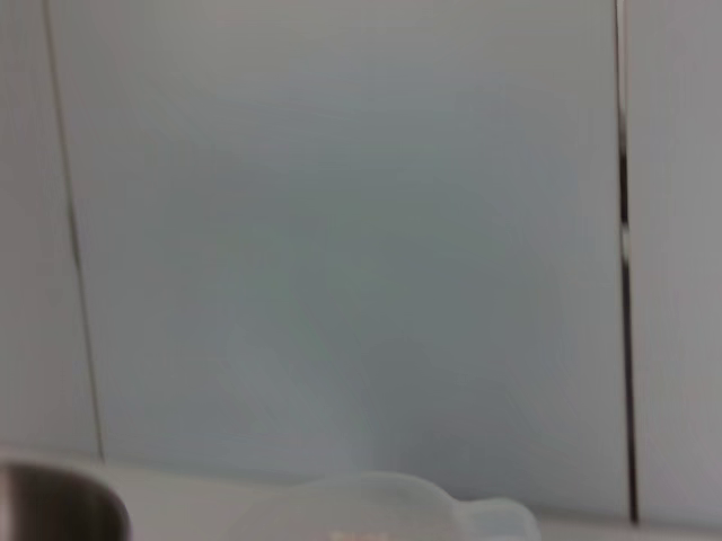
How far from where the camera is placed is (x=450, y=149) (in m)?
0.400

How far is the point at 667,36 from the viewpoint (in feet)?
1.150

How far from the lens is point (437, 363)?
1.405 feet

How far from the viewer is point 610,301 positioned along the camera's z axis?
1.261ft

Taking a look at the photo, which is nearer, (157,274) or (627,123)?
(627,123)

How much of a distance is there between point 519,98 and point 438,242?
0.095 meters

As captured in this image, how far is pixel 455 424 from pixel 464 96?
0.201m

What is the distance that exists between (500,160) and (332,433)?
216 mm

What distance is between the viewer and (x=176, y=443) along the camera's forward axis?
0.520 meters

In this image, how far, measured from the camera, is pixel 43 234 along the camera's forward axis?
0.543m

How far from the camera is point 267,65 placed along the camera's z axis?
444mm

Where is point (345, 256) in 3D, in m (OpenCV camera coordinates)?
(-0.015, -0.010, 0.437)

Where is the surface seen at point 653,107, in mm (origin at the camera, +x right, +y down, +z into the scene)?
(148, -85, 357)

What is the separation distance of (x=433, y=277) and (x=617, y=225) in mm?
109

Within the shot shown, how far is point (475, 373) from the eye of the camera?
421 millimetres

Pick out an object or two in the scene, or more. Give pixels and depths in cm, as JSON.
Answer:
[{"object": "wall", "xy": [339, 224], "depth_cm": 43.5}]

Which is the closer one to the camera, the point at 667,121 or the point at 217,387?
the point at 667,121
